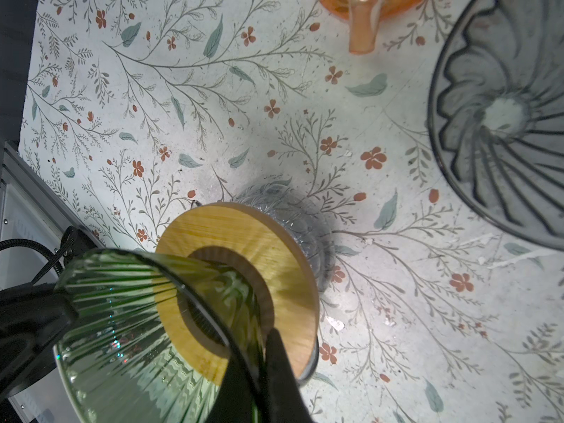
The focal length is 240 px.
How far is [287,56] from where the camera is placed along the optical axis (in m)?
0.197

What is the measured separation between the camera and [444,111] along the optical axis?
0.347 ft

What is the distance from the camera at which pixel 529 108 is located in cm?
15.5

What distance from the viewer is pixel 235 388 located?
0.210 feet

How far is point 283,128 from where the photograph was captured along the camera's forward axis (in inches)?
8.16

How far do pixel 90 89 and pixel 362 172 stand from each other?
1.093 ft

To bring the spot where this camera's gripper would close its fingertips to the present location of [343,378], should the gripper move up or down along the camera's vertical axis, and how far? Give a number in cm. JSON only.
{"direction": "down", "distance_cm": 9.7}

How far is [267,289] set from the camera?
0.115 m

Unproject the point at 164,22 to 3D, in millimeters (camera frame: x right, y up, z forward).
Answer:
(-119, 179, 226)

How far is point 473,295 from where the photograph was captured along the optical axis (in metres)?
0.186

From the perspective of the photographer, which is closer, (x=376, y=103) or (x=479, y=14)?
(x=479, y=14)

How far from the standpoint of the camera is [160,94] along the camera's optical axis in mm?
242

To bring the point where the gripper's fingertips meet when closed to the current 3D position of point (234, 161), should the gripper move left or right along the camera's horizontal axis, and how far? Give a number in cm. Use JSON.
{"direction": "left", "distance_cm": 3.7}

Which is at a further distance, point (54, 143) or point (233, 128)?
point (54, 143)

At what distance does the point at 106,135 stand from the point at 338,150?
0.919 ft

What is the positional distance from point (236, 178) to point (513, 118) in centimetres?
20.1

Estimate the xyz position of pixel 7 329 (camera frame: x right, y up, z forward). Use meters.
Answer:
(-0.091, -0.037, 0.071)

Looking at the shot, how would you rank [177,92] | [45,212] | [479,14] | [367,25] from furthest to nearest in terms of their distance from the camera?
[45,212], [177,92], [367,25], [479,14]

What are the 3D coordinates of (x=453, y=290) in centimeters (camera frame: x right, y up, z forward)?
(12.6, -5.5, 18.9)

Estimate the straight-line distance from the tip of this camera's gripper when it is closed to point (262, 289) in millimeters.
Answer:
25

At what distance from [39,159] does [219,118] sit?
0.331 metres

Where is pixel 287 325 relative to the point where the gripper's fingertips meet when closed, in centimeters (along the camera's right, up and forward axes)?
(1.2, -0.3, 2.1)

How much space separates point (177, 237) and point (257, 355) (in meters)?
0.076

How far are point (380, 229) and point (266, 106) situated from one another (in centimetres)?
13.7

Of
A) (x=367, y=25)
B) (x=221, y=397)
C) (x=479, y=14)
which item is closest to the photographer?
(x=221, y=397)

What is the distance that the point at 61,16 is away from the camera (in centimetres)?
27.0

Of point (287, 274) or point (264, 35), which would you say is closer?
point (287, 274)
